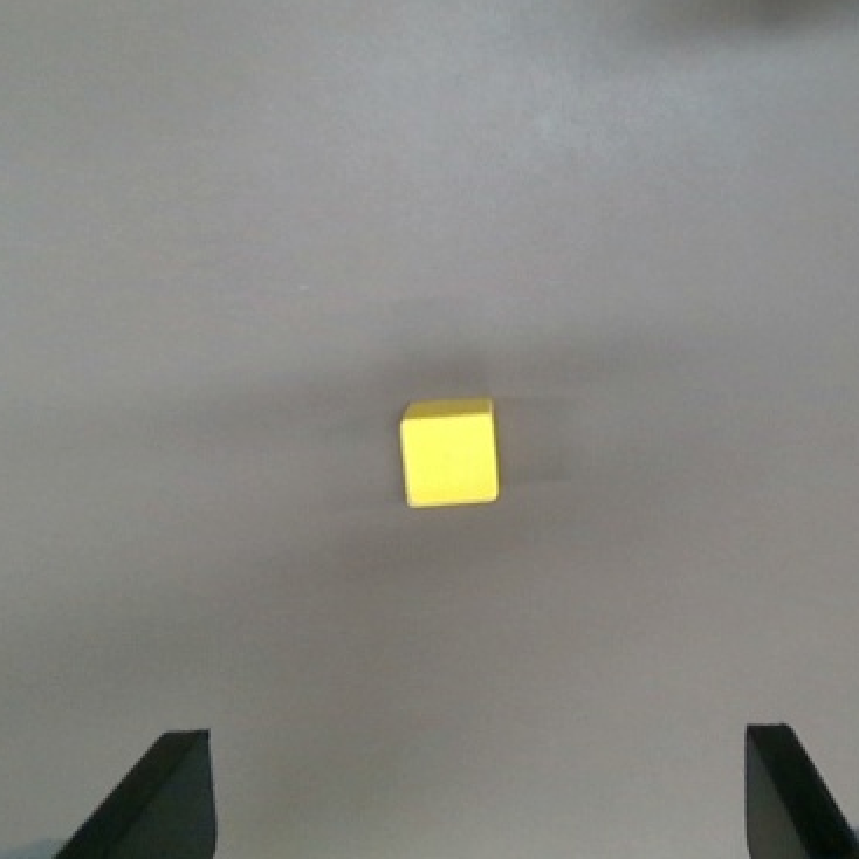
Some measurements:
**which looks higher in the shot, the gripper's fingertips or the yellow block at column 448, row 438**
the yellow block at column 448, row 438

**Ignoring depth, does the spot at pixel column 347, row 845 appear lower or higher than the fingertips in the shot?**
lower

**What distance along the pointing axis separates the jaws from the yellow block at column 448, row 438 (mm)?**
332 mm

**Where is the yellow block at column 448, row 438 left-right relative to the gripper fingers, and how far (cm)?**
3.6 cm to the left

